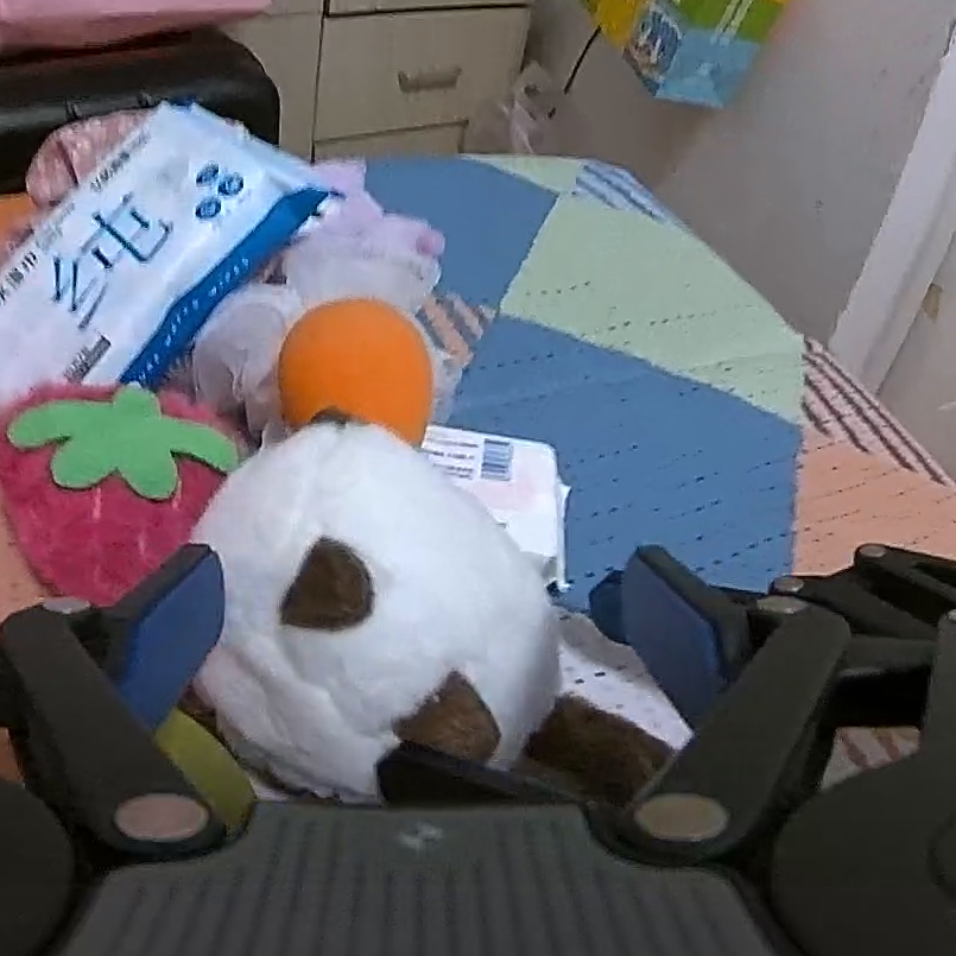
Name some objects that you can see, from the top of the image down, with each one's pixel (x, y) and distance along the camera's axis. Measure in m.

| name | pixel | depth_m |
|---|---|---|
| orange ball | [366, 360] | 0.217 |
| white tissue pack | [518, 480] | 0.241 |

